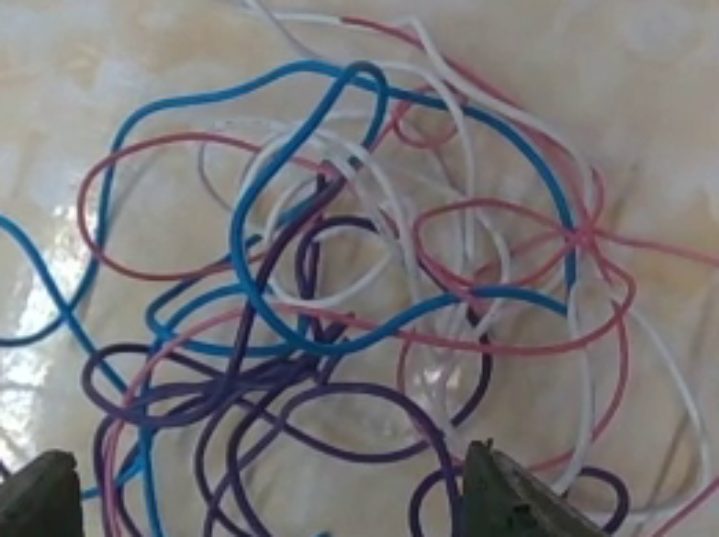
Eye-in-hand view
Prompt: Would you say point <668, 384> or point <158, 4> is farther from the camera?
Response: It's point <158, 4>.

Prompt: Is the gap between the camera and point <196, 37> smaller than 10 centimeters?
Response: Nope

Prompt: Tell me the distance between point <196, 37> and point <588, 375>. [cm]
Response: About 11.0 centimeters, straight-line.

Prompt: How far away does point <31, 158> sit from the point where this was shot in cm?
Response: It's about 24.2 centimeters away.

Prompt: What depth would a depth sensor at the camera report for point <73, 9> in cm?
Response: The camera is 24.4 centimeters from point <73, 9>.

